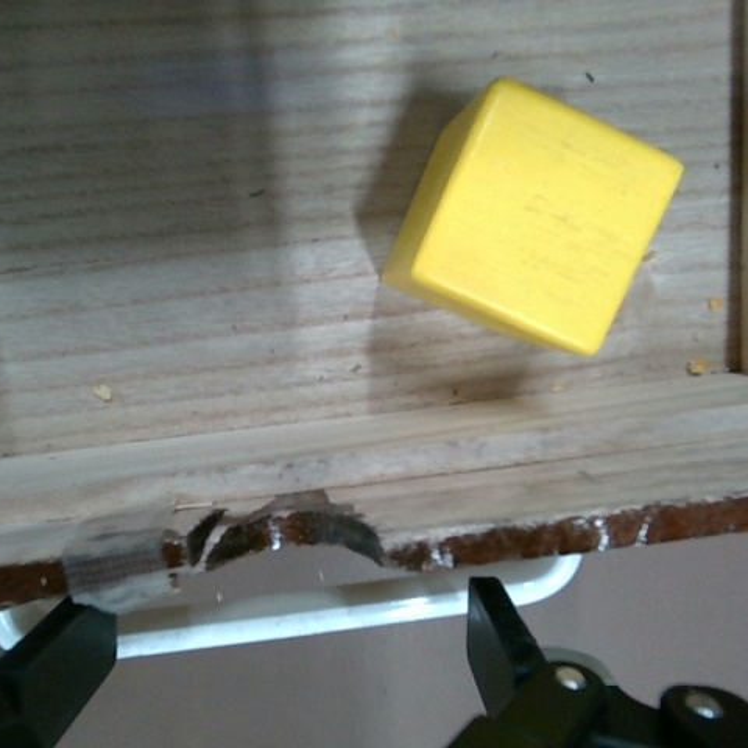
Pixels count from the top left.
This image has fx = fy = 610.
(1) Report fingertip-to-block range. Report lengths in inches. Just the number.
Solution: 5.2
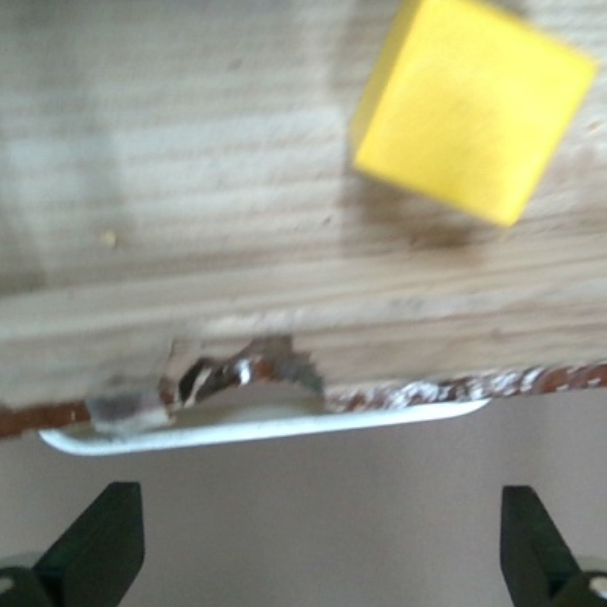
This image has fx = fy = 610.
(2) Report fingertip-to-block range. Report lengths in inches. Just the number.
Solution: 5.7
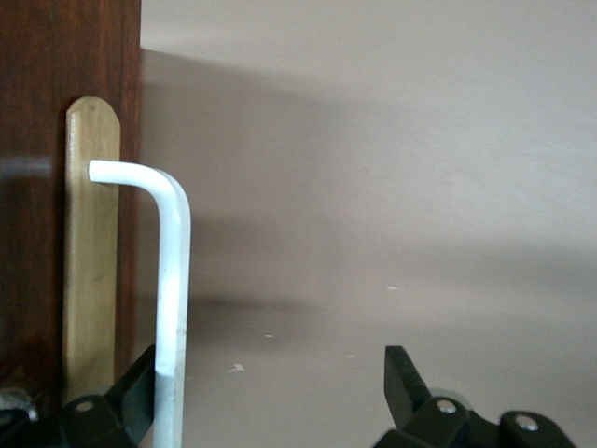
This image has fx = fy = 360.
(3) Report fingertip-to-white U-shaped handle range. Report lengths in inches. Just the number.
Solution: 3.6
